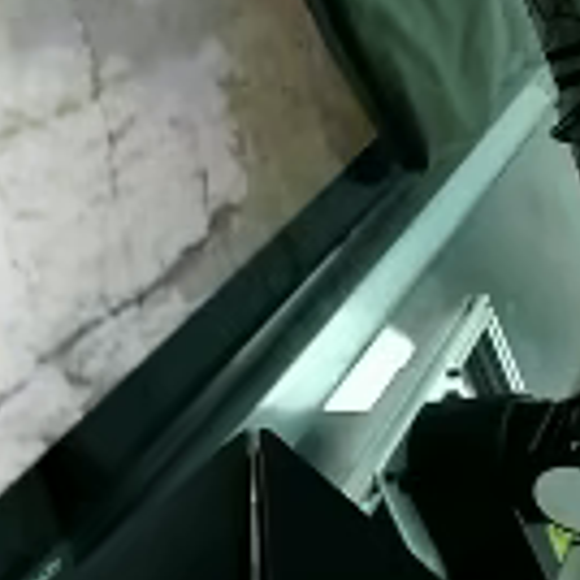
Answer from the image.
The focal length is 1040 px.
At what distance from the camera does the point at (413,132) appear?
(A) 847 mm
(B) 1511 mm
(A) 847 mm
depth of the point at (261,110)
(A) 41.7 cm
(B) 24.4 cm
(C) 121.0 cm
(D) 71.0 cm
(D) 71.0 cm
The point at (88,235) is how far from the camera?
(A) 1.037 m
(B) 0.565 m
(B) 0.565 m
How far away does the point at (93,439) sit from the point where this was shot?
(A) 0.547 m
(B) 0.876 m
(A) 0.547 m
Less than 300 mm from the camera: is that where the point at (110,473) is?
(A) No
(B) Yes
(A) No
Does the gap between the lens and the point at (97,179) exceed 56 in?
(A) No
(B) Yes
(A) No
